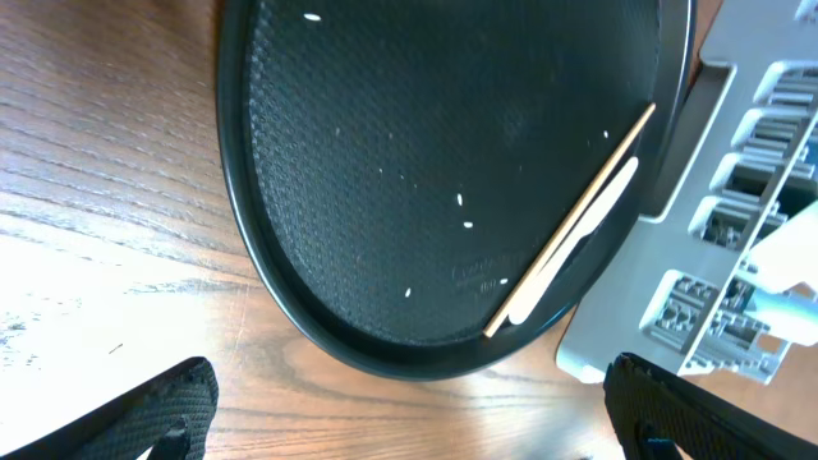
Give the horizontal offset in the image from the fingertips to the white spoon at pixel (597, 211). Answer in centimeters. From here, 15.9 cm right.
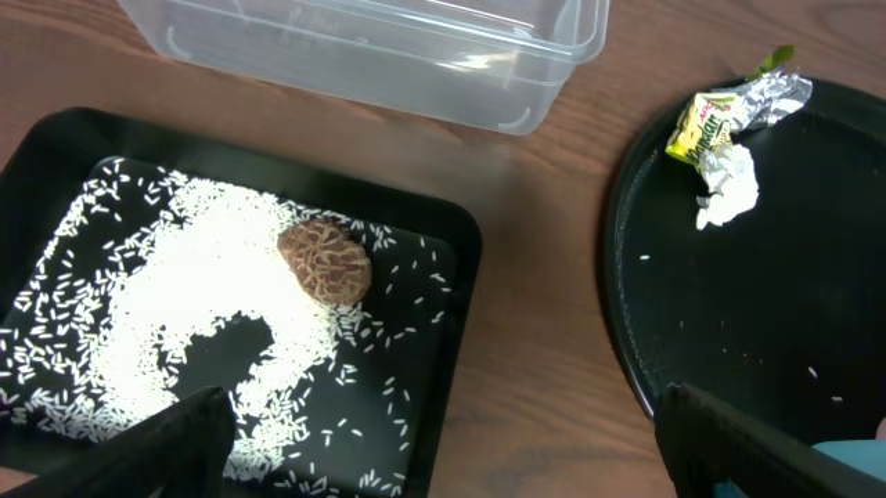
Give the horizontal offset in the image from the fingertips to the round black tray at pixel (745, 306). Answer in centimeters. From here, 20.9 cm right.
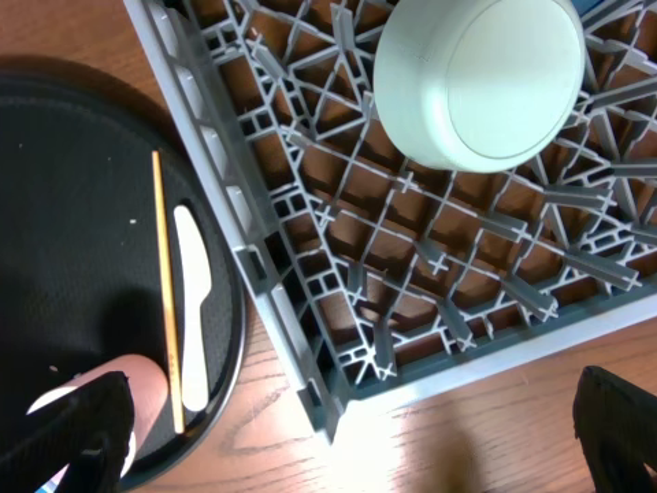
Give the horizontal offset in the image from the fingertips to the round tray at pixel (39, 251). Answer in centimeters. From here, 26.0 cm left.
